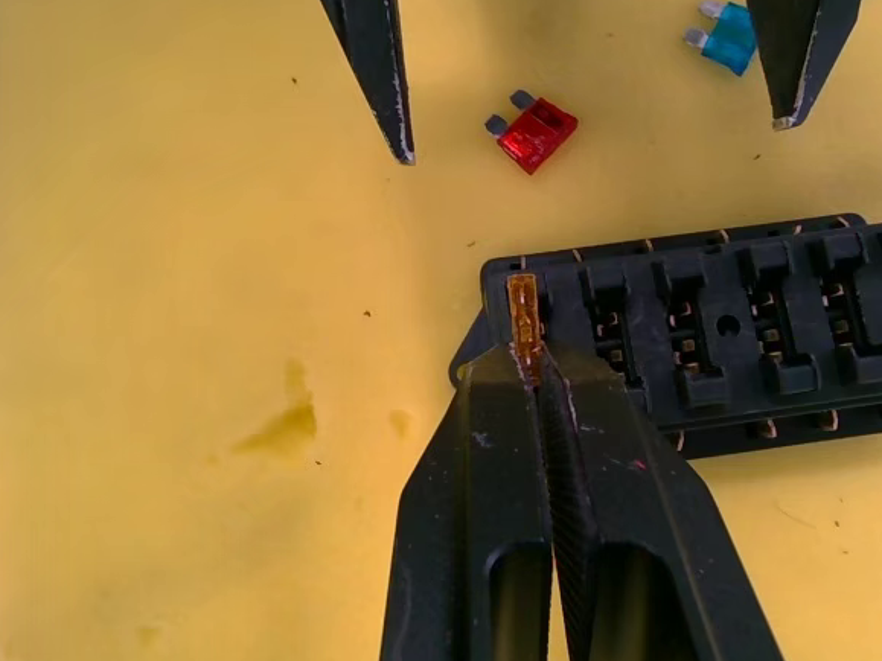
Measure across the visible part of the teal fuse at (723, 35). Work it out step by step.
True size ≈ 1.8 cm
Opposite edges: (711, 60), (740, 5)
Size in the image = sqrt((740 - 711)^2 + (60 - 5)^2) = 62 px
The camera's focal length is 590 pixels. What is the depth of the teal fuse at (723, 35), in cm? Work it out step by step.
Depth = focal length * true size / size in the image = 590 * 1.8 / 62 = 17.1 cm
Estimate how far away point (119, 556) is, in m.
0.140
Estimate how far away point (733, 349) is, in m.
0.132
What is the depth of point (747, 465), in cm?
14.7
